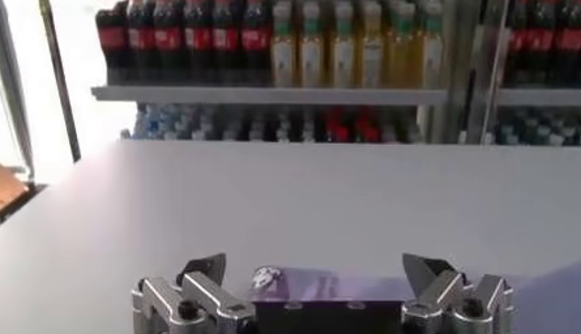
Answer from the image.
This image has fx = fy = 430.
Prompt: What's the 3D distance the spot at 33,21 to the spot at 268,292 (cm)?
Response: 184 centimeters

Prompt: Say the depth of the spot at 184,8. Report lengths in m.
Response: 1.03 meters

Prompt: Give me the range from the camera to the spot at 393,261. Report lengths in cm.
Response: 35 centimeters

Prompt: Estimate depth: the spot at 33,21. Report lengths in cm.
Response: 168 centimeters

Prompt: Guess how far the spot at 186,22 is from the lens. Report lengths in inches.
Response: 40 inches

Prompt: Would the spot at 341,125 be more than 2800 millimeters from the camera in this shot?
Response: no

